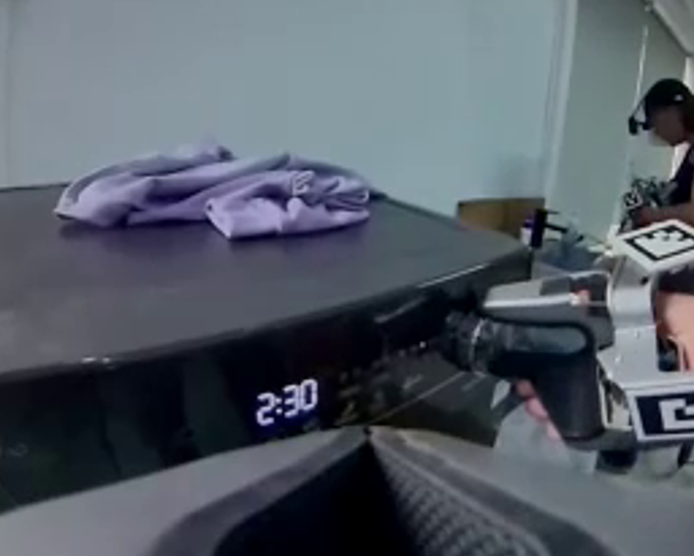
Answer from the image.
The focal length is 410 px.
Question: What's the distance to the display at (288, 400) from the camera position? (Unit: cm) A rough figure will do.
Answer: 23 cm.

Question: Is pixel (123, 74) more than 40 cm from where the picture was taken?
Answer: Yes.

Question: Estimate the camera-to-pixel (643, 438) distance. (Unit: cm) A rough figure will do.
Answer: 21 cm.

